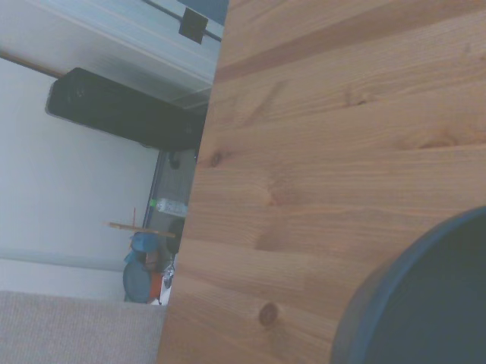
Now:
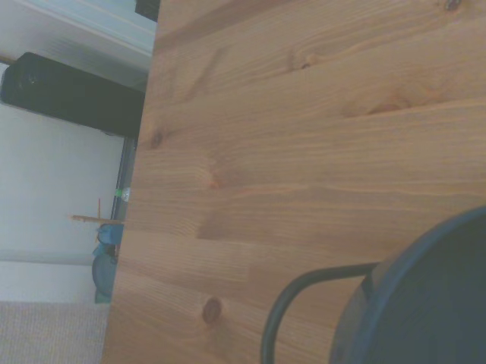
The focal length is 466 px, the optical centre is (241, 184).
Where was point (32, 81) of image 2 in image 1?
[79, 95]
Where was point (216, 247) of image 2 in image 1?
[273, 258]
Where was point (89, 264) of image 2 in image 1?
[121, 270]
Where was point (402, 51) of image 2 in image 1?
[452, 96]
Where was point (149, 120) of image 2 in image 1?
[209, 141]
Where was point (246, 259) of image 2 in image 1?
[302, 270]
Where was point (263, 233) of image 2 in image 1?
[319, 248]
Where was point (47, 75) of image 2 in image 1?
[94, 89]
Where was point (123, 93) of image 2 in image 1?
[163, 108]
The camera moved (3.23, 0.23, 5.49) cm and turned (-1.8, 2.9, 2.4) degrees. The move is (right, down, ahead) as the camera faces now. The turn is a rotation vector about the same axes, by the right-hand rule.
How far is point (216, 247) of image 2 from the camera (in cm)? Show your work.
In image 1: (273, 258)
Lens distortion: small
Without the rotation = (273, 258) rotated by (1.8, -2.9, -2.4) degrees = (252, 242)
Shift in x = 252 - 216 = 36 px
Pixels from centre = 252 - 241 = 11 px
Depth = (focal length * move right - pixels from centre * move ahead) / shift = (466 * 3.23 - 11 * 5.49) / 36 = (1505.18 - 60.39) / 36 = 1444.79 / 36 = 40.1 cm
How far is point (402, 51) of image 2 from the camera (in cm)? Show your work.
In image 1: (452, 96)
Lens distortion: small
Without the rotation = (452, 96) rotated by (1.8, -2.9, -2.4) degrees = (421, 75)
Shift in y = 75 - 51 = 24 px
Pixels from centre = 75 - 184 = -109 px
Depth = (focal length * move down - pixels from centre * move ahead) / shift = (466 * 0.23 - (-109) * 5.49) / 24 = (107.18 - (-598.41)) / 24 = 705.59 / 24 = 29.4 cm
